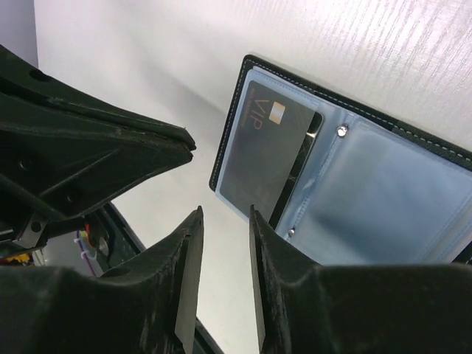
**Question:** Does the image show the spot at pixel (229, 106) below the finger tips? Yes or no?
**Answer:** no

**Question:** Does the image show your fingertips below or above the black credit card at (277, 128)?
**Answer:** below

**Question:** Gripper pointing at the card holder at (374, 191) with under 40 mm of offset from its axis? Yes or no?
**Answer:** no

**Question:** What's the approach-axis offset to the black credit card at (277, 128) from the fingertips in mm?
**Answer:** approximately 50 mm

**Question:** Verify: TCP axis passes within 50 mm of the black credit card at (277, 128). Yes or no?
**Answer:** yes

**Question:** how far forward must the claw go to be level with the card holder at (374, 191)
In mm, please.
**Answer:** approximately 6 mm

